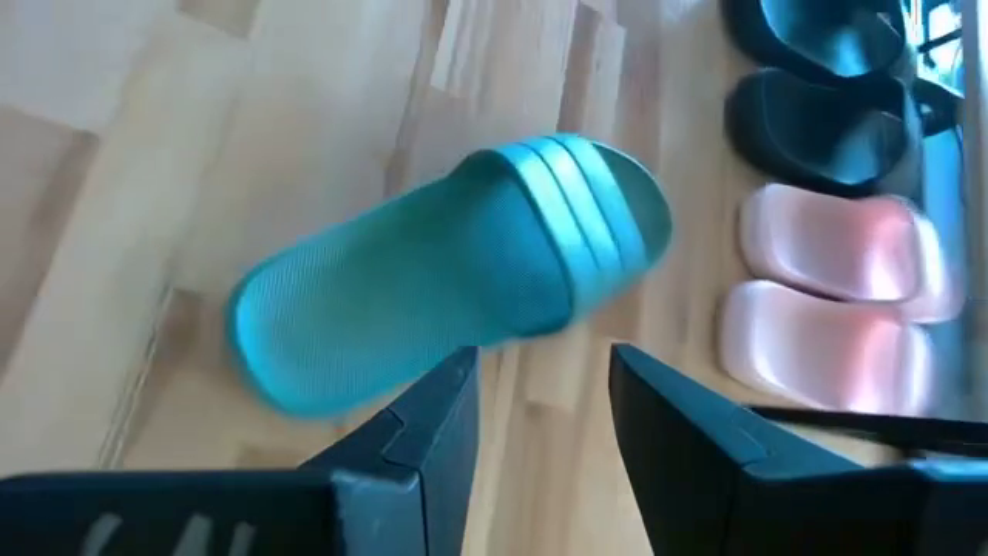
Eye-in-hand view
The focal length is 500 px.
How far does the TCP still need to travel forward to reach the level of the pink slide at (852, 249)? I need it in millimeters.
321 millimeters.
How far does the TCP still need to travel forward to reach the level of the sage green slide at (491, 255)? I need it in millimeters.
145 millimeters.
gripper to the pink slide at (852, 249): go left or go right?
Right.
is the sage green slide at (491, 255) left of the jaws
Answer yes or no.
Yes.
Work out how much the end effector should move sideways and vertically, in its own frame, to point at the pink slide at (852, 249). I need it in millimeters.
Right: 294 millimeters, down: 73 millimeters.
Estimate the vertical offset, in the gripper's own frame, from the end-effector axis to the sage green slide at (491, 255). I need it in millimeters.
Down: 22 millimeters.
